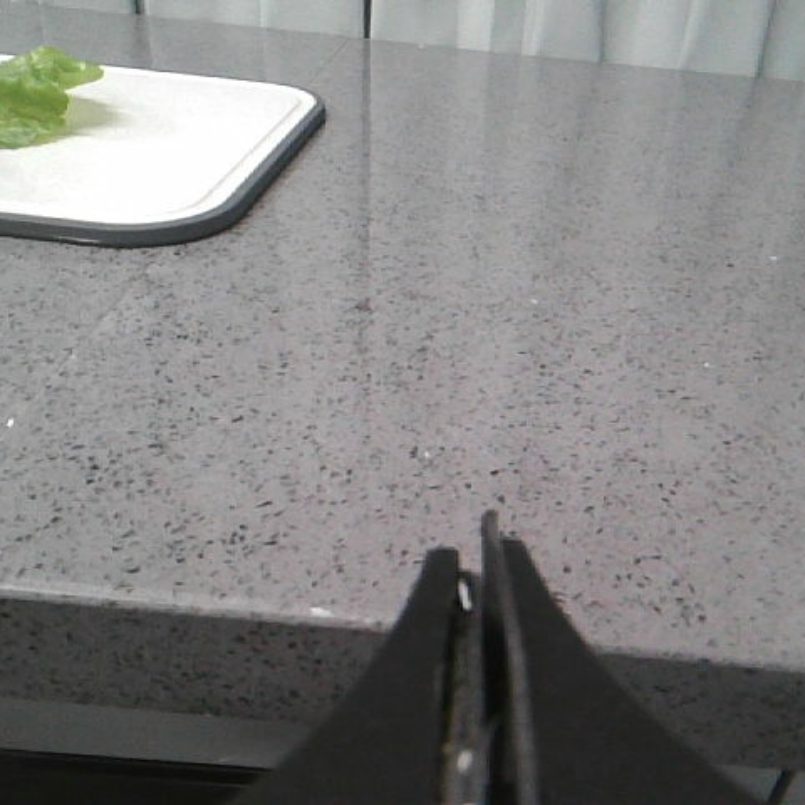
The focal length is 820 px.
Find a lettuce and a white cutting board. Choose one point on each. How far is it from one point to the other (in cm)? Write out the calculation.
Lettuce: pixel (7, 104), depth ≈ 40.1 cm
White cutting board: pixel (156, 150), depth ≈ 40.8 cm
Offset across the image ≈ 7.1 cm
Depth offset = 40.8 − 40.1 = 0.7 cm
Total distance = √(offset across the image² + depth offset²) = √(7.1² + 0.7²) = 7.1 cm
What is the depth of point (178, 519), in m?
0.20
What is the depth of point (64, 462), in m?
0.22
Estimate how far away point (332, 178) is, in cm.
41.4
